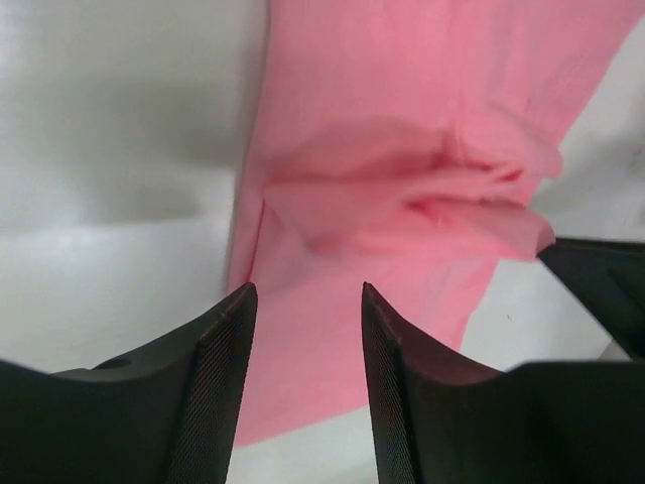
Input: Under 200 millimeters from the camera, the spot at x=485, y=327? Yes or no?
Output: no
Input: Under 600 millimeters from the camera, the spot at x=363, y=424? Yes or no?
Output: yes
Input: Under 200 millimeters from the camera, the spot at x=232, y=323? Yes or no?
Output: yes
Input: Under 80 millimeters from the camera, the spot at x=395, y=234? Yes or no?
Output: no
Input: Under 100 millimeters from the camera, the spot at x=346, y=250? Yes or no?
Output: no
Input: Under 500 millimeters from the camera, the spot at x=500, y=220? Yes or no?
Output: yes
